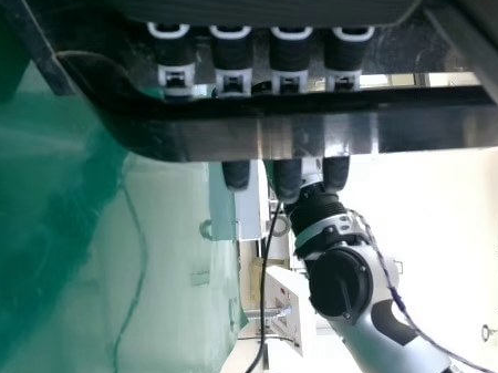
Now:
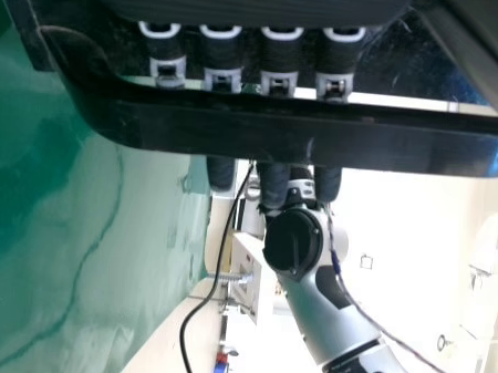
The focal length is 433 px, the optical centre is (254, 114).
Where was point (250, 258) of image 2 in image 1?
[285, 291]
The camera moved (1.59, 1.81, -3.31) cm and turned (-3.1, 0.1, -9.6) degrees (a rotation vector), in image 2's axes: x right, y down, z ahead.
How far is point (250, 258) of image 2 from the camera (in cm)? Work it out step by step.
In image 1: (285, 291)
Lens distortion: too large to triangulate
Depth ≈ 107.8 cm
